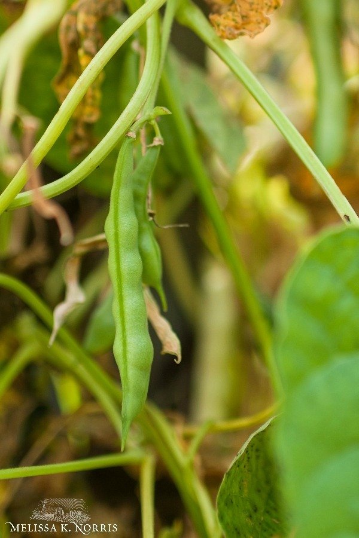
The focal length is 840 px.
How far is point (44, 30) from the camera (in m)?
0.415
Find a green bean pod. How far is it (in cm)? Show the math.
Location: (128, 290)
Endpoints: (124, 446), (126, 137)
Apparent size = √((126 - 124)² + (446 - 137)²) = 309 px
True size ≈ 10.3 cm
Depth = focal length · true size / apparent size = 840 · 10.3 / 309 = 28.0 cm
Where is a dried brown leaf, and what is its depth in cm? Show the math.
Location: (74, 280)
Endpoints: (49, 345), (93, 236)
Apparent size = √((93 - 49)² + (345 - 236)²) = 118 px
True size ≈ 4.7 cm
Depth = focal length · true size / apparent size = 840 · 4.7 / 118 = 33.5 cm
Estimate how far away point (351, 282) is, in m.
0.252
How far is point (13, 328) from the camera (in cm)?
45.4
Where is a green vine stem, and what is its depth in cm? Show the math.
Location: (216, 217)
Endpoints: (164, 71), (274, 377)
Apparent size = √((274 - 164)² + (377 - 71)²) = 325 px
True size ≈ 14.8 cm
Depth = focal length · true size / apparent size = 840 · 14.8 / 325 = 38.3 cm
